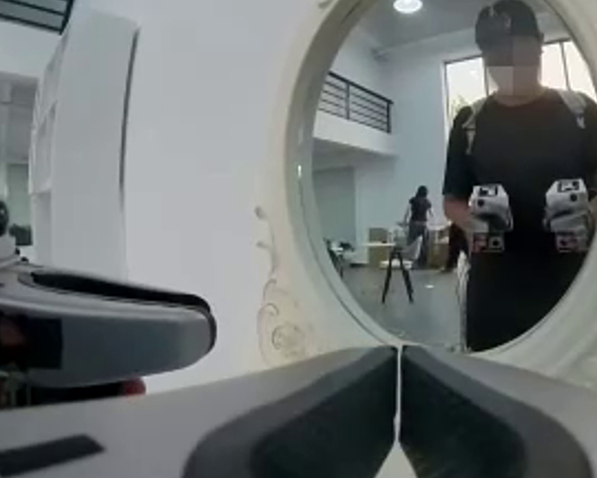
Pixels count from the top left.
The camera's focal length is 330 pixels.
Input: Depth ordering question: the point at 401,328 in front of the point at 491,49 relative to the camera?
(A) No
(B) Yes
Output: (A) No
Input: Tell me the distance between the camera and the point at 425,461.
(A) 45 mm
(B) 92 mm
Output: (B) 92 mm
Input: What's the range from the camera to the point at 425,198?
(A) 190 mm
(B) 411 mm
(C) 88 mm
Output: (B) 411 mm
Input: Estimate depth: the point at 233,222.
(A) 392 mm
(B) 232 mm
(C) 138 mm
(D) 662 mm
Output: (D) 662 mm
